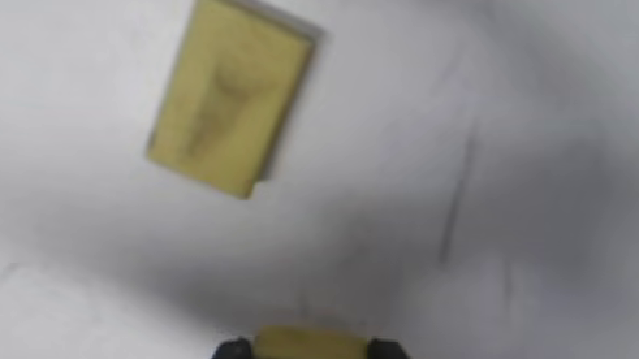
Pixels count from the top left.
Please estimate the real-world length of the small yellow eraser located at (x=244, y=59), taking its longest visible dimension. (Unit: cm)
roughly 3.0 cm
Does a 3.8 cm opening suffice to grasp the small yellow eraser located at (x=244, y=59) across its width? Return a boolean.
true
